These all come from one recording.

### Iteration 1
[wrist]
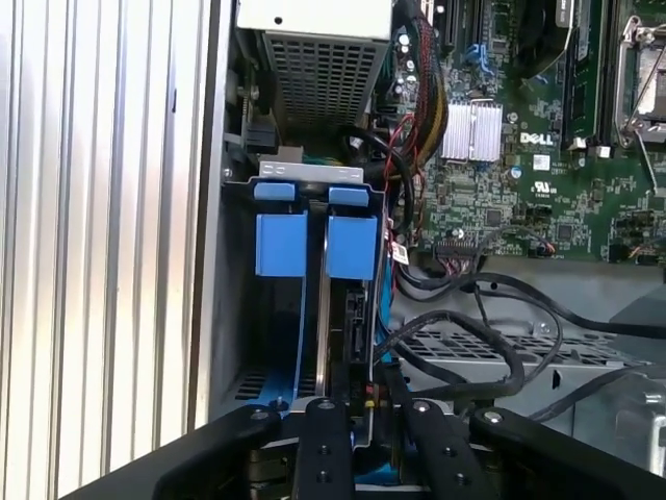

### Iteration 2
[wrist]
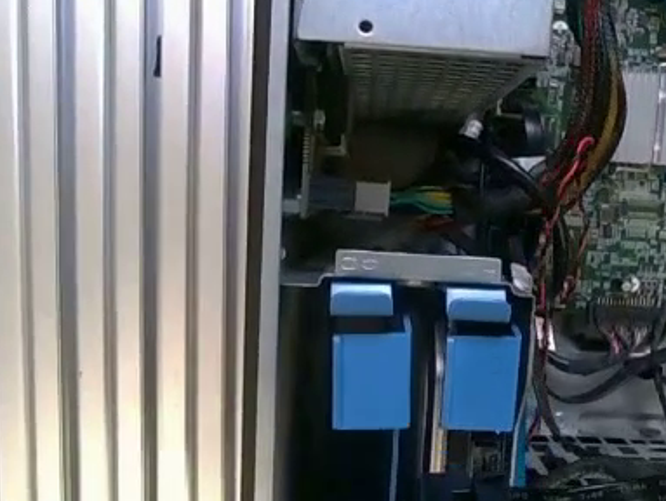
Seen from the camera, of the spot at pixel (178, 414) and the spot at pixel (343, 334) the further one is the spot at pixel (178, 414).
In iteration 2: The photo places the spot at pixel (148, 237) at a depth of 0.334 m.
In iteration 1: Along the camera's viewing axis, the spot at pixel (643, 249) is 0.323 m out.
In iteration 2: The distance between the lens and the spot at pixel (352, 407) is 0.181 m.
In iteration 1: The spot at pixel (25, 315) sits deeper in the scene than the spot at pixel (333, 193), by 0.140 m.
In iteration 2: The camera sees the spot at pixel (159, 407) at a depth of 0.337 m.
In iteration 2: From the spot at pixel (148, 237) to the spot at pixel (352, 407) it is 0.184 m.
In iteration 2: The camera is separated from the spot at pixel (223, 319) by 0.335 m.
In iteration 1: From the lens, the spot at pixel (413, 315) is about 0.326 m away.
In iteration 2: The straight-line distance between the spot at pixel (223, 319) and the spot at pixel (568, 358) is 0.164 m.
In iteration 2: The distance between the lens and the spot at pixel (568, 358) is 0.312 m.
